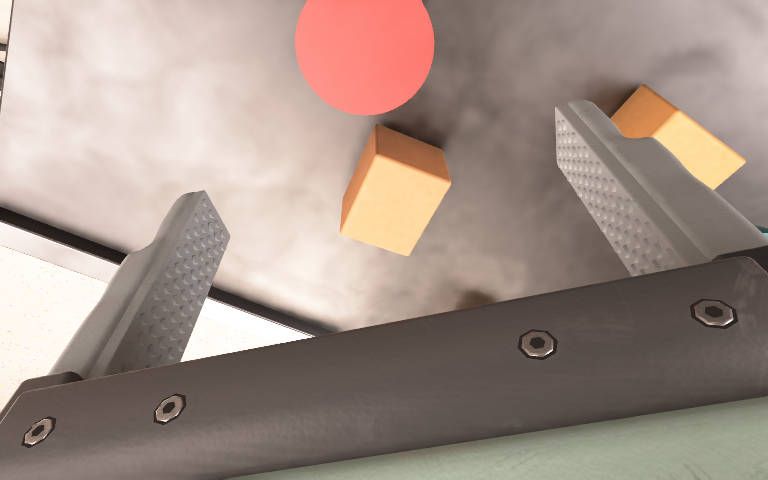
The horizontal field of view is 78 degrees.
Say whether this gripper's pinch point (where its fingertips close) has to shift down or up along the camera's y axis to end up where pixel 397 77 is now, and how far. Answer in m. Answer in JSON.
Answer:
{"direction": "up", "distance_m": 0.060}

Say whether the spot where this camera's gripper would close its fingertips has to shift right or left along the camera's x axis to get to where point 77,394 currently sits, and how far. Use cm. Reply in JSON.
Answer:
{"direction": "left", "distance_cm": 4.5}

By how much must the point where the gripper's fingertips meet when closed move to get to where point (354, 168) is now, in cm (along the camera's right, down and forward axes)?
(-1.9, -2.9, 17.5)

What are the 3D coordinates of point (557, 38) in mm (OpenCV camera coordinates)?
(102, -119, 277)

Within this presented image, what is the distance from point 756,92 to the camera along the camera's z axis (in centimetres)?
30.0

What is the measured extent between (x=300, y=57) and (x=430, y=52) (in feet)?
0.205

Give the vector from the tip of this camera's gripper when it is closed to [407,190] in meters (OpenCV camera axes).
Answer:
(0.016, -0.010, 0.134)

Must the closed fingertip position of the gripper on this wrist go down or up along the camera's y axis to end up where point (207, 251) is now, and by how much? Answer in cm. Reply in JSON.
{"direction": "down", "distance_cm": 2.4}

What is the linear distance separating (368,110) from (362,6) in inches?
1.93

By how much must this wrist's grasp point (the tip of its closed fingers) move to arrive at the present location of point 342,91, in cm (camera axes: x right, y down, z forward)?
(-1.9, -5.4, 8.6)

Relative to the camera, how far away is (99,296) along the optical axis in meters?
1.453

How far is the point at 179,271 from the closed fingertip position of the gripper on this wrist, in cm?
6.6

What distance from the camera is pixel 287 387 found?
0.063 metres

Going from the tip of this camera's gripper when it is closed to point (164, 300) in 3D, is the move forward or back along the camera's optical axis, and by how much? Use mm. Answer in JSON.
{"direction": "back", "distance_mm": 32}

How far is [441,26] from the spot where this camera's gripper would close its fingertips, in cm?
16.2

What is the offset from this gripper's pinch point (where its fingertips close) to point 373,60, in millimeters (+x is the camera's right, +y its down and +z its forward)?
(-3, -66, 77)

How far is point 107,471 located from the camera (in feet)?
0.196

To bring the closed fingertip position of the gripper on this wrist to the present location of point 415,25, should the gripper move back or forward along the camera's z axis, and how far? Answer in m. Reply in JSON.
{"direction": "forward", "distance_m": 0.068}

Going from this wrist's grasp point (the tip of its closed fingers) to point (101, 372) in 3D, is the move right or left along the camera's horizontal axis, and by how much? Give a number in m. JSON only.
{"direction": "left", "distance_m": 0.055}

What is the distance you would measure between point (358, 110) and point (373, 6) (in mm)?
50
